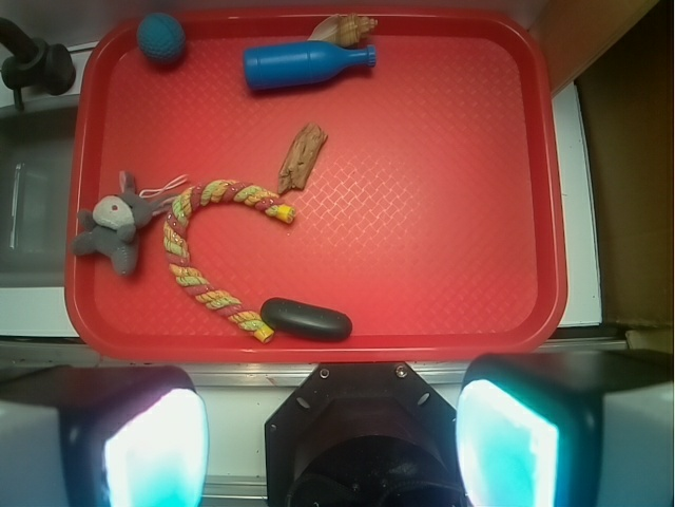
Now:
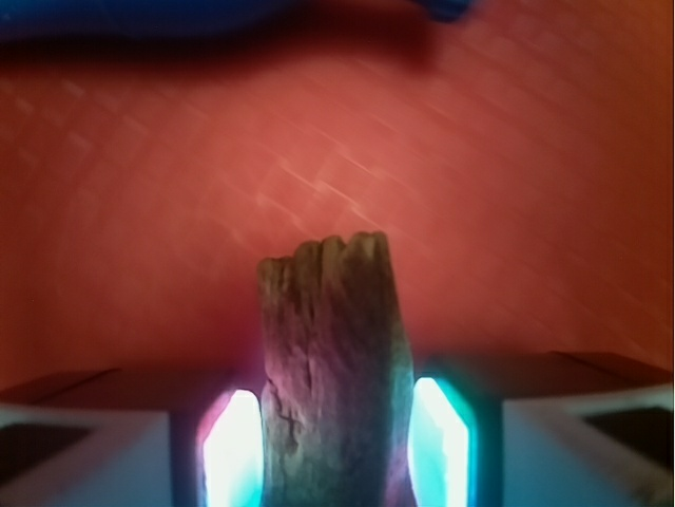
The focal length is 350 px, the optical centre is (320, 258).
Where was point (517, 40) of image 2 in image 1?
[372, 86]
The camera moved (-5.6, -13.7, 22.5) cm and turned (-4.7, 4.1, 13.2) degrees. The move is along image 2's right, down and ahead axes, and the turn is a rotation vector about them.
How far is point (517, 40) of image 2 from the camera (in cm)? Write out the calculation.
Same point in image 1: (372, 86)
Lens distortion: too large to triangulate
Depth by eye ≈ 7.0 cm
